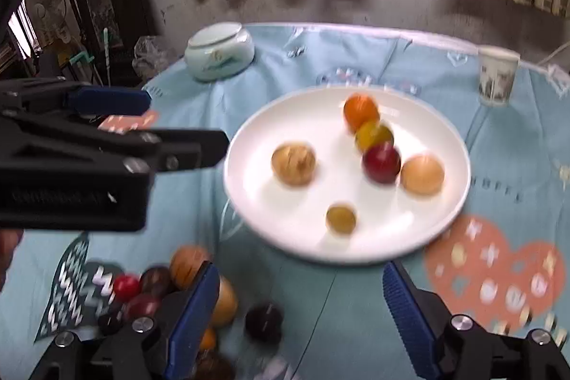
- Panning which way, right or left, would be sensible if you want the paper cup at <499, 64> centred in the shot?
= right
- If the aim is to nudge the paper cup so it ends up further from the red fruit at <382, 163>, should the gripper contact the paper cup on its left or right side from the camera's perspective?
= left
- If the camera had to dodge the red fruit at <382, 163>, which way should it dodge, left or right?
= left
